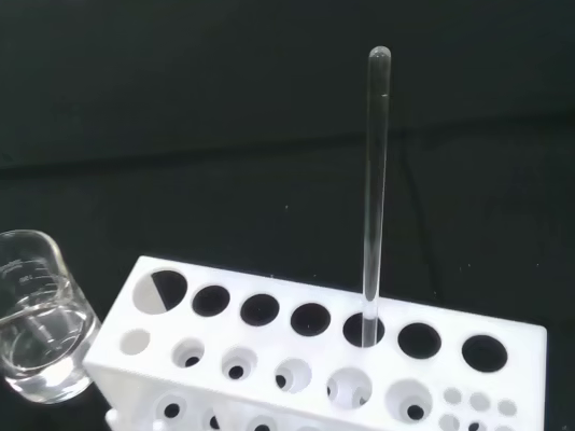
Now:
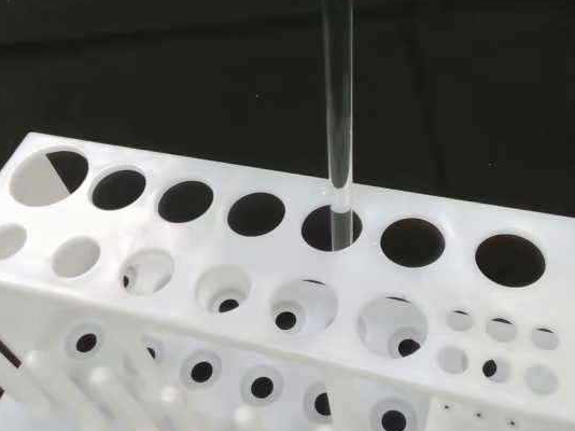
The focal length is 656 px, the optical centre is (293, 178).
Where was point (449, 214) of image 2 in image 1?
[443, 320]
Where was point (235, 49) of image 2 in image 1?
[267, 165]
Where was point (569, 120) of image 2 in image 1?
[529, 228]
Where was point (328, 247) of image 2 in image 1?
[360, 344]
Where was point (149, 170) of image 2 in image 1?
[231, 286]
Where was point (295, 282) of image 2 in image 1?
[340, 370]
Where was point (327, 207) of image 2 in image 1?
[360, 314]
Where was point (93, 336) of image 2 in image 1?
[177, 405]
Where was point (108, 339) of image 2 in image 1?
[190, 407]
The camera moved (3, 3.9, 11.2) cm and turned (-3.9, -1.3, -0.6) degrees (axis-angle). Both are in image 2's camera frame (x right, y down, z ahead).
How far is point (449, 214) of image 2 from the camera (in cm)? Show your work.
Same point in image 1: (443, 320)
Lens distortion: small
Corrected for the turn = (443, 320) rotated by (3.9, 1.3, 0.6) degrees = (456, 276)
Parallax in y = 276 − 214 = 62 px
Pixels from centre = 276 − 178 = 98 px
Depth = (focal length × move down − pixels from centre × move ahead) ÷ parallax = (656 × 3.9 − 98 × 11.2) ÷ 62 = (2558.4 − 1097.6) ÷ 62 = 1460.8 ÷ 62 = 23.6 cm
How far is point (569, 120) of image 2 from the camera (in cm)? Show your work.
Same point in image 1: (529, 228)
Lens distortion: small
Corrected for the turn = (529, 228) rotated by (3.9, 1.3, 0.6) degrees = (545, 186)
Parallax in y = 186 − 120 = 66 px
Pixels from centre = 186 − 178 = 8 px
Depth = (focal length × move down − pixels from centre × move ahead) ÷ parallax = (656 × 3.9 − 8 × 11.2) ÷ 66 = (2558.4 − 89.6) ÷ 66 = 2468.8 ÷ 66 = 37.4 cm
